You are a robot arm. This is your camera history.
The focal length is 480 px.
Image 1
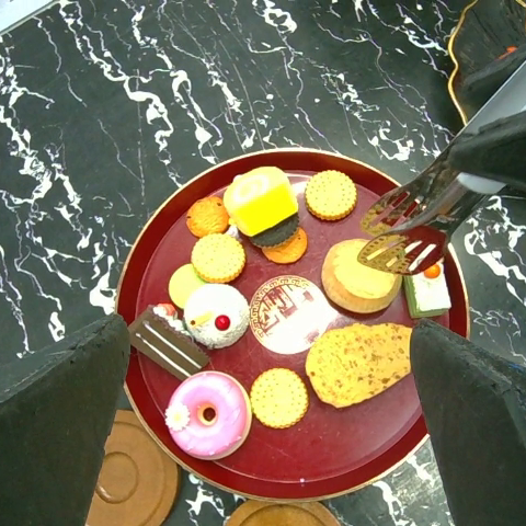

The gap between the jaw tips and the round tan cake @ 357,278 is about 24.5 cm.
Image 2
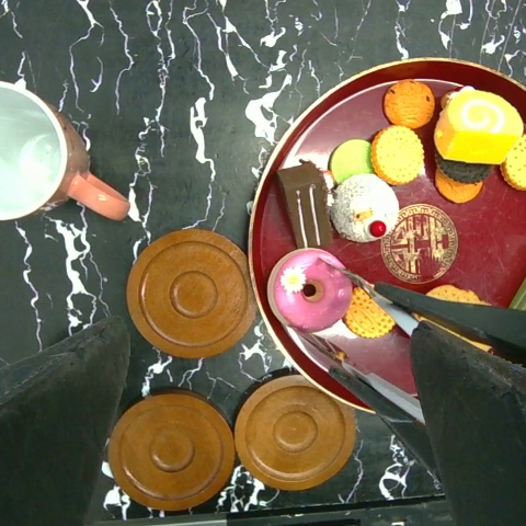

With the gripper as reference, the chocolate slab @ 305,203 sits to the right.
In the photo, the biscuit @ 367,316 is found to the right of the gripper.
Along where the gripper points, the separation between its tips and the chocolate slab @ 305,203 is 19.1 cm.
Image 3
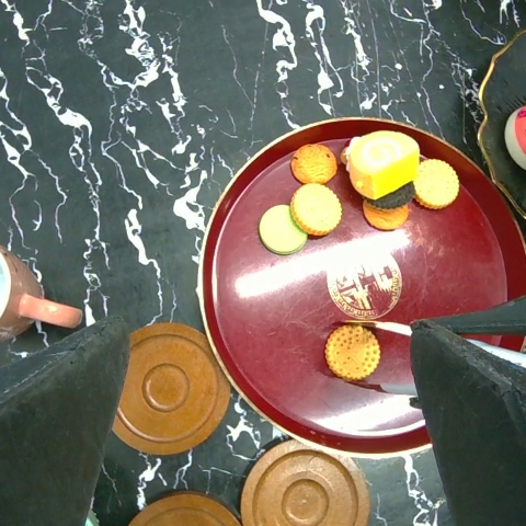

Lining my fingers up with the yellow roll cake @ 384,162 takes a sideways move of 9.6 cm to the right.
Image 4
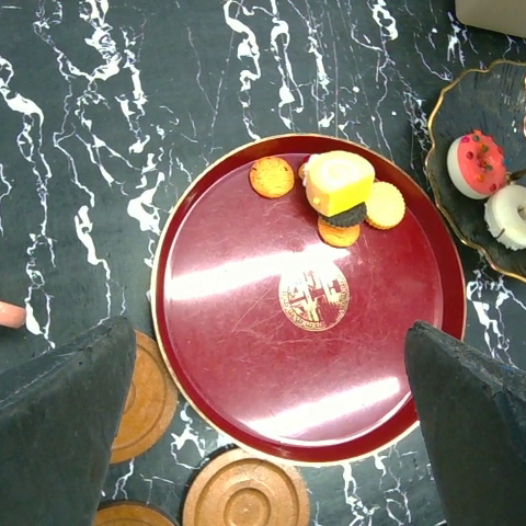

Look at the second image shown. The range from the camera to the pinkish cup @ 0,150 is 33.7 cm.
